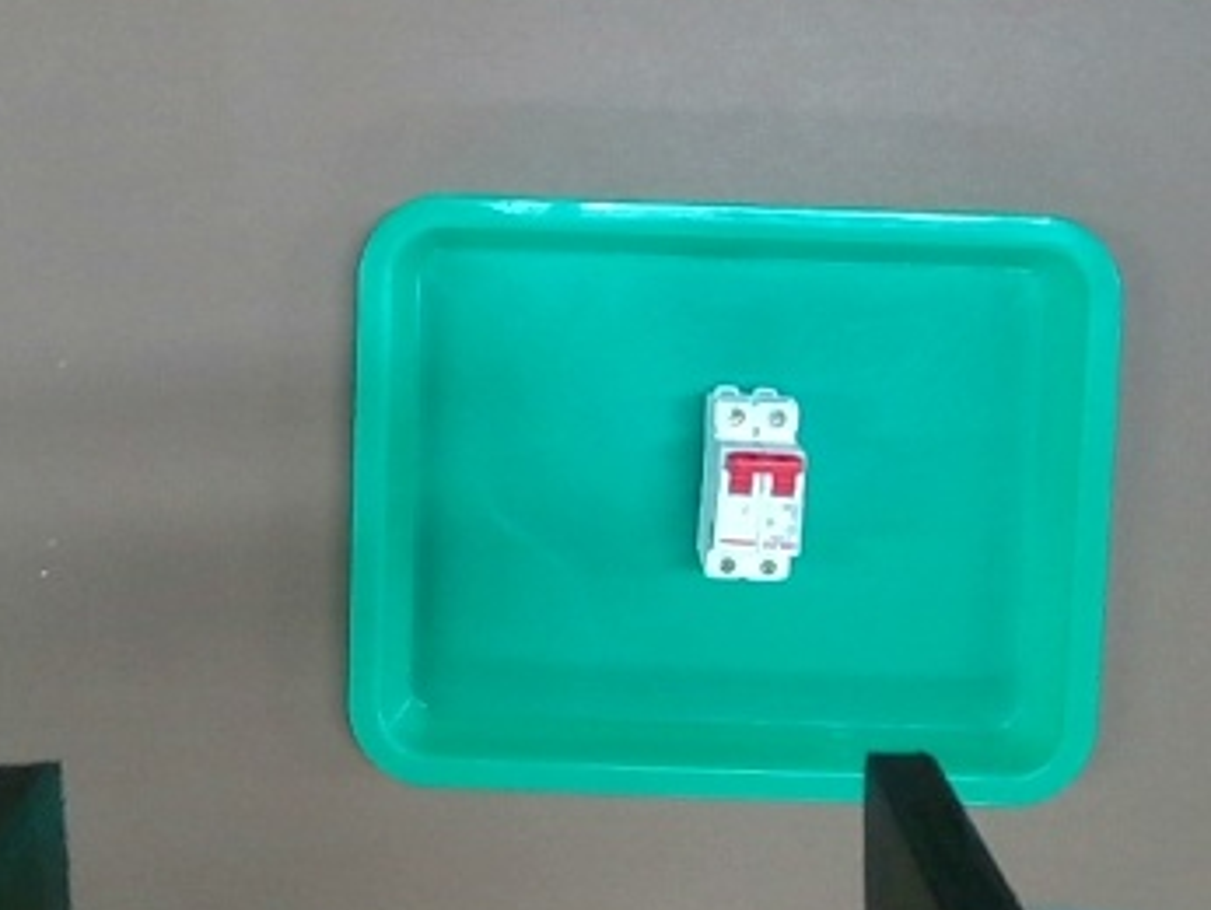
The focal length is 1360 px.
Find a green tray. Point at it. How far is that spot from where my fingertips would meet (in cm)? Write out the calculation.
Where the fingertips would meet: at (465, 782), depth ≈ 16.4 cm
Green tray: at (551, 642), depth ≈ 62.6 cm
Ahead = object depth - fingertip depth = 62.6 - 16.4 = 46.2 cm
Right of the fingertips ≈ 0.9 cm
Down from the fingertips ≈ 10.3 cm
Distance = √(ahead² + right² + down²) = √(46.2² + 0.9² + 10.3²) = 47.3 cm
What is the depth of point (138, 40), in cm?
61.0
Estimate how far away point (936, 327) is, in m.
0.614
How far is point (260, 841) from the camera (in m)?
0.633
